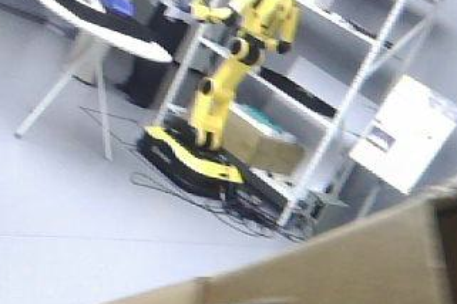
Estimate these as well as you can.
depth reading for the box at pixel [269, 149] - 496 cm.
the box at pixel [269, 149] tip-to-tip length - 60 cm.
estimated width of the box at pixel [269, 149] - 33 cm.
